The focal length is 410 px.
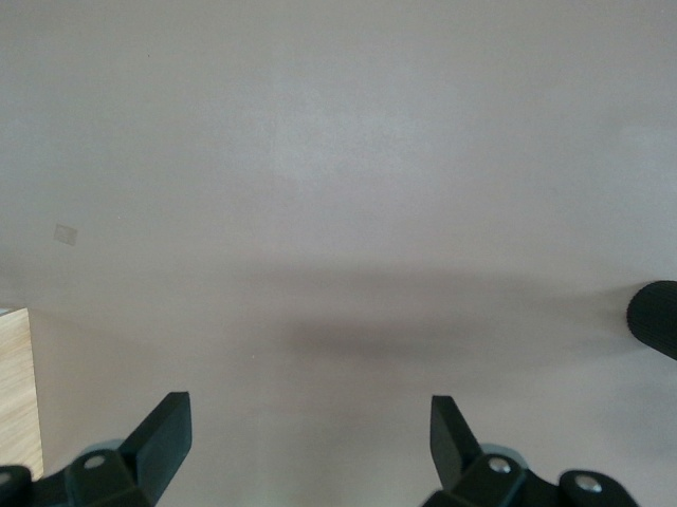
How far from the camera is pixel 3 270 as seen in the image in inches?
21.87

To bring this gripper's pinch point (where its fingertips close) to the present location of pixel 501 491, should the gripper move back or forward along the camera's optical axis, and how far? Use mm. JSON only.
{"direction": "back", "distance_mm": 68}

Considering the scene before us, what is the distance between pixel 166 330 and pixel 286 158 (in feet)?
0.945

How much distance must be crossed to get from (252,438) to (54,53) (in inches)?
22.72

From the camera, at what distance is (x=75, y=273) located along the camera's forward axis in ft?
1.821

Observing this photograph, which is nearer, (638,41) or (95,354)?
(638,41)

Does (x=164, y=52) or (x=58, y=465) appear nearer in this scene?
(x=164, y=52)

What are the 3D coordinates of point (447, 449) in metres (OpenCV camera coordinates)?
(0.033, 0.060, 0.125)

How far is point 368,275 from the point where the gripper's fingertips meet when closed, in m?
0.391

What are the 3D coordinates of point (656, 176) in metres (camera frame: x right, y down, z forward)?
(0.410, -0.102, 0.527)

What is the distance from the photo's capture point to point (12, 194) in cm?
54.0

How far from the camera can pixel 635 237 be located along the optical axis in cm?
53.9

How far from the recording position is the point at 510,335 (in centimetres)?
56.1

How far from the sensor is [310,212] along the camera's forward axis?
0.539 meters

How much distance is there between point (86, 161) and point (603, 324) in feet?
2.394

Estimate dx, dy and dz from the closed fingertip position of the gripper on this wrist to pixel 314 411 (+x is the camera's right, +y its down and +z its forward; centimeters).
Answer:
(-2.7, 16.3, 41.8)

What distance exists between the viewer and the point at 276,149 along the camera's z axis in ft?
1.730

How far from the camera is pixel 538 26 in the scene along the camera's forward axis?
50.1 cm

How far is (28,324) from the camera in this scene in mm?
567

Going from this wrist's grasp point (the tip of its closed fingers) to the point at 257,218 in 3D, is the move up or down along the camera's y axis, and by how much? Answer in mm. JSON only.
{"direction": "up", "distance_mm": 109}

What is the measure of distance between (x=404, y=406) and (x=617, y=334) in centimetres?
31.0

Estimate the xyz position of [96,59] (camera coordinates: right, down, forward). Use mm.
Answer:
(-310, -248, 513)

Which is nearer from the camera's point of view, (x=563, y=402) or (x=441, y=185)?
(x=441, y=185)

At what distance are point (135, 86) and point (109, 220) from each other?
17.8 centimetres

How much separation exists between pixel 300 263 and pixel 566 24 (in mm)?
448
